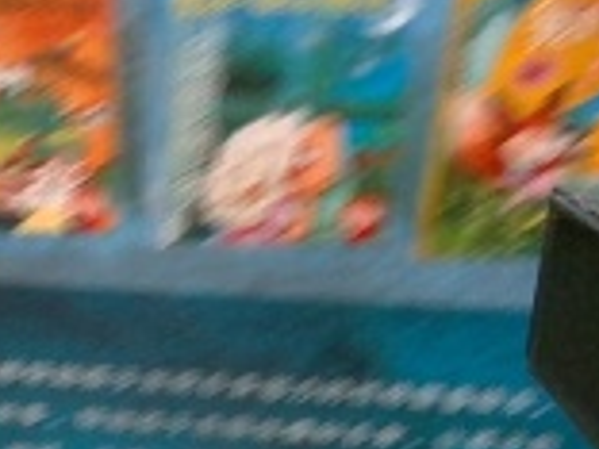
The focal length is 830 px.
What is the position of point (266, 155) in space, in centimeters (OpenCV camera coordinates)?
(-0.6, -1.2, 14.3)

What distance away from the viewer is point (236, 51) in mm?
135

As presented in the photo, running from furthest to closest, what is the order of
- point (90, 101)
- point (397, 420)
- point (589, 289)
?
1. point (397, 420)
2. point (90, 101)
3. point (589, 289)

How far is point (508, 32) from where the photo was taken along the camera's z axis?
137 mm

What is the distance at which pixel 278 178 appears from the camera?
145mm

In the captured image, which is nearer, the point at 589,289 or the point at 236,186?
the point at 589,289

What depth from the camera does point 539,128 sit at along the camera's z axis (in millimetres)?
144

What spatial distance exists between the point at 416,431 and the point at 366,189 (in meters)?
0.050

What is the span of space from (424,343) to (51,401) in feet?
0.234

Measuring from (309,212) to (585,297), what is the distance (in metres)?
0.064

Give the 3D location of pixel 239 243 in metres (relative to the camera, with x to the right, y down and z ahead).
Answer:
(-0.011, 0.003, 0.149)

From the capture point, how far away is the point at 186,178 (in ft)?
0.469

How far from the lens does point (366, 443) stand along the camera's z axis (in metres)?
0.166

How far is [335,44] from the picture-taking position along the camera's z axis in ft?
0.444

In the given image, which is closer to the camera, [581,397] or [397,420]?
[581,397]

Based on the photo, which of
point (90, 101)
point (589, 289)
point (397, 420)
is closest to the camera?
point (589, 289)

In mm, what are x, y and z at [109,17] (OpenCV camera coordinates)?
(-31, -34, 132)

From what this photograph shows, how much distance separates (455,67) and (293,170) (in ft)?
0.101

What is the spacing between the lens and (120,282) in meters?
0.149

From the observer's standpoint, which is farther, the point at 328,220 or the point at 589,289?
the point at 328,220

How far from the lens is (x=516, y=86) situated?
0.140m

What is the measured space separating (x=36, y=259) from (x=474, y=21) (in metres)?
0.085
